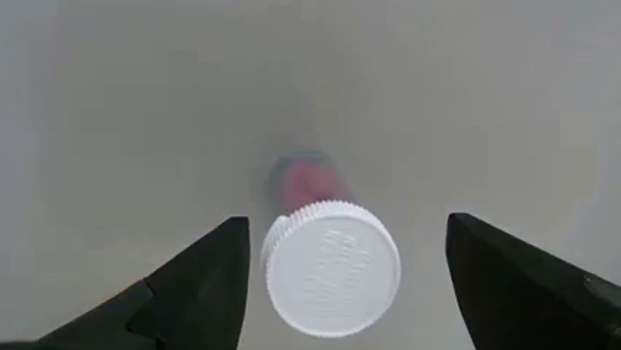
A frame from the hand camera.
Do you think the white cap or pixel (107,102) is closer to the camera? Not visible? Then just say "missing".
The white cap.
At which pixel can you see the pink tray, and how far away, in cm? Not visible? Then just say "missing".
missing
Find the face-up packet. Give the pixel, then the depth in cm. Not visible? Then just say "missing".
missing
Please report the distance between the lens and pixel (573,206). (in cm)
Roughly 16.2 cm.
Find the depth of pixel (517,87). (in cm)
Roughly 15.2 cm.
